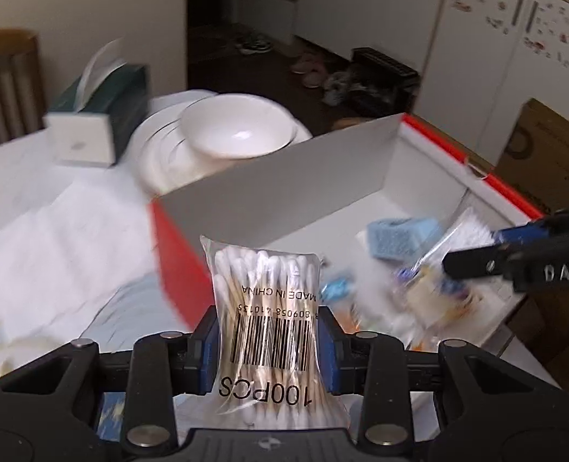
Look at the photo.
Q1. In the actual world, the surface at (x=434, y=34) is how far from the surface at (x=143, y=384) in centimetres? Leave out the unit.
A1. 208.9

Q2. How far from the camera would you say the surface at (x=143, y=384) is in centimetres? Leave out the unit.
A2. 7.7

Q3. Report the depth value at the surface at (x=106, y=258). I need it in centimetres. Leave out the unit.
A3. 36.5

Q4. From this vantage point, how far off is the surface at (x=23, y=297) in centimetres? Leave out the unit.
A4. 31.9

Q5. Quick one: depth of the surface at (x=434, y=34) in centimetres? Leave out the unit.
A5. 174.4

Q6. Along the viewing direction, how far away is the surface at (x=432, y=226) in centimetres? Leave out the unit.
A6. 34.9

